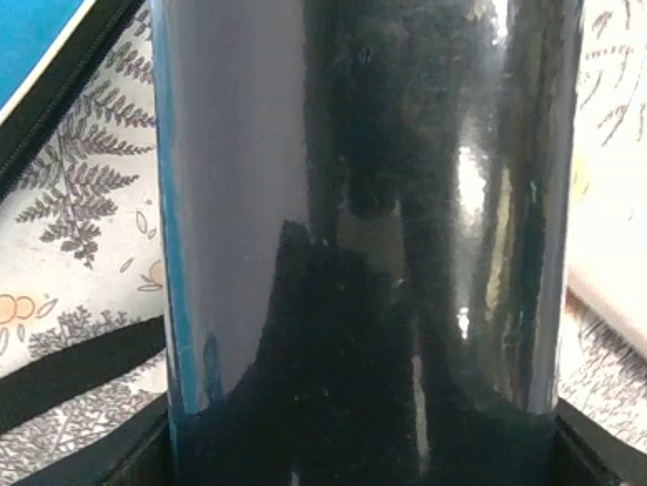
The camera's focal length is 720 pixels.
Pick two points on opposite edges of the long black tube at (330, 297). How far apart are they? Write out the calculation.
True size: about 5.4 cm
Opposite edges: (170, 297), (561, 297)
Apparent size = 561 - 170 = 391 px
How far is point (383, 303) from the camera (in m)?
0.087
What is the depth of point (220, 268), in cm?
9.2
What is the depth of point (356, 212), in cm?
8.5
